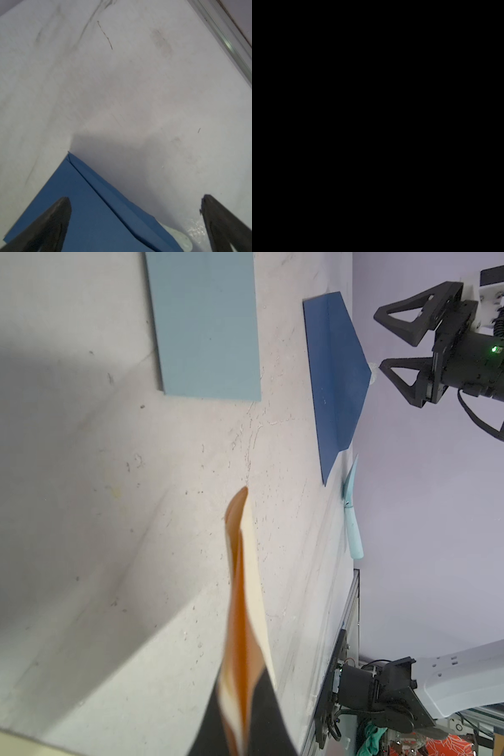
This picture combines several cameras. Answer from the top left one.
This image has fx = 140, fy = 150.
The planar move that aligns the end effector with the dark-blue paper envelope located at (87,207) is 5.2cm to the left and 5.9cm down.
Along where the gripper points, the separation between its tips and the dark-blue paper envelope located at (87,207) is 3.7cm.
